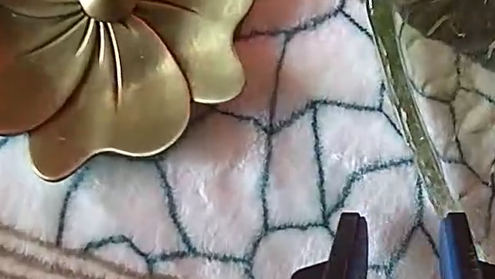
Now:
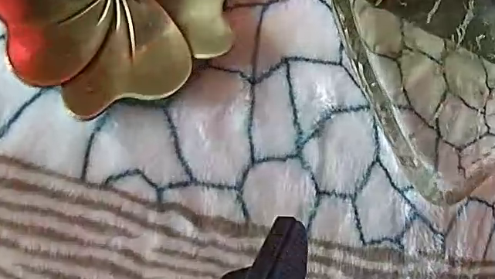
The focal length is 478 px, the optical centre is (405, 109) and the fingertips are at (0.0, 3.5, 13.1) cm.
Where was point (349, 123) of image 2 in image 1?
[387, 182]
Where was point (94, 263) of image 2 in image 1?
out of view
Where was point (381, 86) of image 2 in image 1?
[428, 136]
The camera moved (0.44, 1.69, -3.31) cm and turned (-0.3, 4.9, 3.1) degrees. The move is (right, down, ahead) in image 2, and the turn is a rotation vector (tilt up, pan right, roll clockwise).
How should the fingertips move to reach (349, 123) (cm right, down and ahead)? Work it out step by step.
In image 1: (387, 182)
Lens distortion: small
Without the rotation = (387, 182) rotated by (0.3, -4.9, -3.1) degrees = (350, 182)
Parallax in y = 182 - 123 = 59 px
Pixels from centre = 182 - 109 = 73 px
Depth = (focal length * move down - pixels from centre * move ahead) / parallax = (478 * 1.69 - 73 * (-3.31)) / 59 = (807.82 - (-241.63)) / 59 = 1049.45 / 59 = 17.8 cm
Right of the camera = (x - centre x) * depth / focal length = (349 - 405) * 17.8 / 478 = -2.1 cm
Down from the camera = (y - centre y) * depth / focal length = (123 - 109) * 17.8 / 478 = 0.5 cm
Offset = (right, down, depth) - fingertips = (-2.1, 0.5, 17.8) - (0.0, 3.5, 13.1) = (-2.1, -3.0, 4.7) cm
Would closing now pinch that exact spot? no
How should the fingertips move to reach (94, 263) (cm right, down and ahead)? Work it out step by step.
In image 1: out of view, so can't triangulate
Depth: about 11.5 cm
Right of the camera: about -9.3 cm
Down from the camera: about 4.6 cm
Offset = (right, down, depth) - fingertips = (-9.3, 4.6, 11.5) - (0.0, 3.5, 13.1) = (-9.3, 1.1, -1.6) cm
Would closing now pinch that exact spot? no
